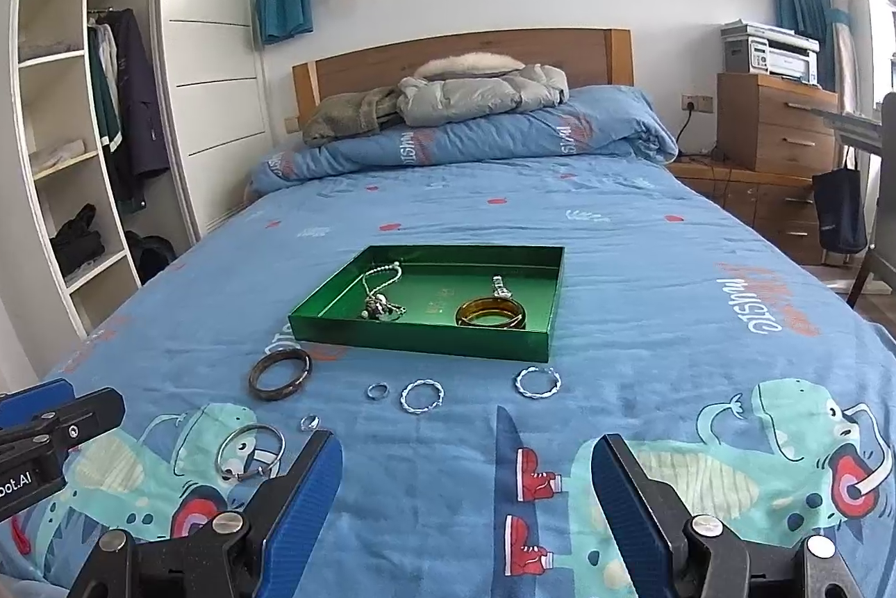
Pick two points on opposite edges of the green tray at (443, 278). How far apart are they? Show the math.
True size ≈ 30.6 cm
Edge pixels: (320, 286), (556, 305)
Size in pixels = √((556 − 320)² + (305 − 286)²) = 237 px
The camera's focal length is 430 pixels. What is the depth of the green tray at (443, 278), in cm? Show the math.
Distance from the camera = focal length × true size / size in pixels = 430 × 30.6 / 237 = 55.5 cm
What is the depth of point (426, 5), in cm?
154.3
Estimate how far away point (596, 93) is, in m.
1.422
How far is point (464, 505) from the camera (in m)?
0.283
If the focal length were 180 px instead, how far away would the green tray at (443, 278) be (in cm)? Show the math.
Distance from the camera = focal length × true size / size in pixels = 180 × 30.6 / 237 = 23.2 cm
